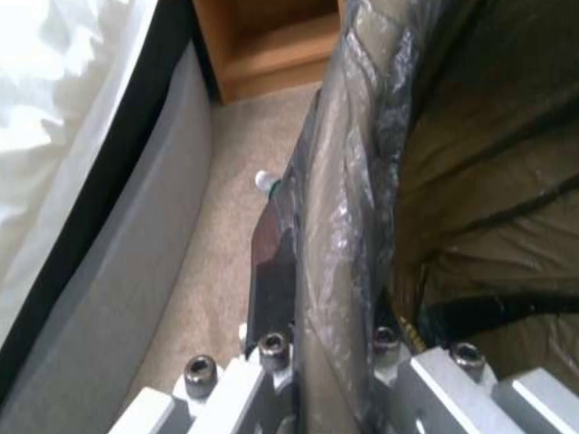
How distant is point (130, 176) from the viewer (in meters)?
0.65

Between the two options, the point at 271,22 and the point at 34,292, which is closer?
the point at 34,292

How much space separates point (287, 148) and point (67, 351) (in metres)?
0.59

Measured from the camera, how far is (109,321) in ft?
1.91

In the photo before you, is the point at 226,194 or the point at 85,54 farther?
the point at 226,194

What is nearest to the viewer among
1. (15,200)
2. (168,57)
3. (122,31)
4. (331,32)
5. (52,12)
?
(15,200)

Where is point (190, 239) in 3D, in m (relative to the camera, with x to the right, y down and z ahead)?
(-0.215, 0.036, 0.812)

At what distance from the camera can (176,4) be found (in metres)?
0.83

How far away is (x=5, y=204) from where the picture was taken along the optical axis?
0.41m

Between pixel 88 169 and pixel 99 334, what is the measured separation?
19.0 centimetres

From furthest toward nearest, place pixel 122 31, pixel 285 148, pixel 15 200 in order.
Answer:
1. pixel 285 148
2. pixel 122 31
3. pixel 15 200

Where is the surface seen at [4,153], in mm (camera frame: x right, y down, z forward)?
(-319, -53, 410)

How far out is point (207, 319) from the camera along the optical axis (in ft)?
2.27

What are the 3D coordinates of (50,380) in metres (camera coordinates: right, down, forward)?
(-0.321, 0.165, 0.486)

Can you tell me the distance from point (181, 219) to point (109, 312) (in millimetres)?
232

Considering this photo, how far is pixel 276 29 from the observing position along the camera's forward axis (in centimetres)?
119.2

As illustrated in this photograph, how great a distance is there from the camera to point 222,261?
0.76m

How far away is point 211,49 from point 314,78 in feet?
0.96

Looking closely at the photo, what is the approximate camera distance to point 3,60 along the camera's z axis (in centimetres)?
42.4

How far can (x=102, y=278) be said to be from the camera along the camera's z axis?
0.56 meters

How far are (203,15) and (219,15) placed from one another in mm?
98

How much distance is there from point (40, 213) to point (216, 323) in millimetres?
324

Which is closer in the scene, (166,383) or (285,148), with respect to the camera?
(166,383)
